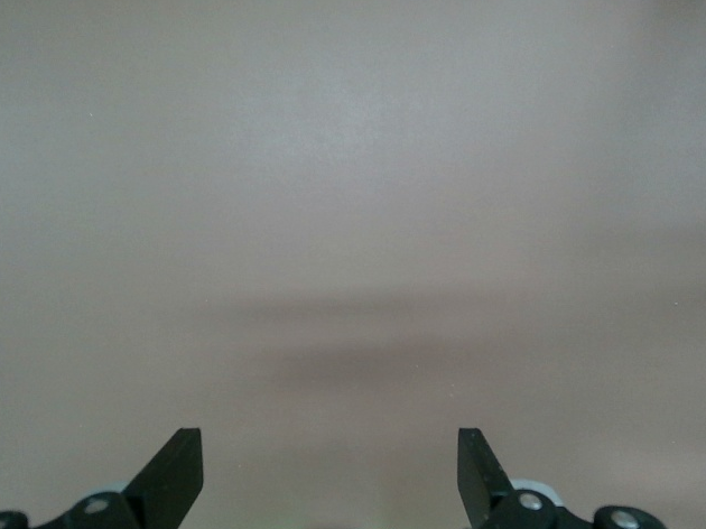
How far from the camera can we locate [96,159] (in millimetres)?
576

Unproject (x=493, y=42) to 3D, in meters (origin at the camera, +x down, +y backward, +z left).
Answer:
(-0.282, -0.549, -0.179)

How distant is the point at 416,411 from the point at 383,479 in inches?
4.83

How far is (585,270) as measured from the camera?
23.70 inches

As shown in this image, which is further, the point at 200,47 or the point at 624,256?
the point at 624,256

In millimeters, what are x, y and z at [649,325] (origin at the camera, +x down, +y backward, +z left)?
(88, -616, -429)

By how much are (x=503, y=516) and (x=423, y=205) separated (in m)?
0.511

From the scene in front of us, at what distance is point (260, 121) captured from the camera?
56.7 centimetres

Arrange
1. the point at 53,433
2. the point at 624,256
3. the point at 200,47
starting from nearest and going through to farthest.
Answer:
the point at 200,47
the point at 624,256
the point at 53,433

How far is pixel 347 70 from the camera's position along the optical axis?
0.556 metres

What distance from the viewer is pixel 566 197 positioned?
58.4 centimetres

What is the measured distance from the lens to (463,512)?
672 millimetres

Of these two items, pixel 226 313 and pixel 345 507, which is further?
pixel 345 507

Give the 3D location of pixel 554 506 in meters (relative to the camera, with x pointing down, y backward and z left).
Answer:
(0.056, -0.098, -0.047)

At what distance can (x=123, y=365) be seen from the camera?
629 mm

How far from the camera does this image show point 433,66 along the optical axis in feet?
1.819

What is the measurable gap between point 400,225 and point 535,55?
0.904ft

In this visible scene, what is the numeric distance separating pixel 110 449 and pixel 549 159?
2.499ft

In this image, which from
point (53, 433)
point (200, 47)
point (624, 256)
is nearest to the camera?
point (200, 47)

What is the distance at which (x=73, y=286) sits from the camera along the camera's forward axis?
60.7cm

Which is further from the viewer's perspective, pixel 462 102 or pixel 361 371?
pixel 361 371

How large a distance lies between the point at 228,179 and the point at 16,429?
496mm

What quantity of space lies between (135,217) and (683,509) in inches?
36.85
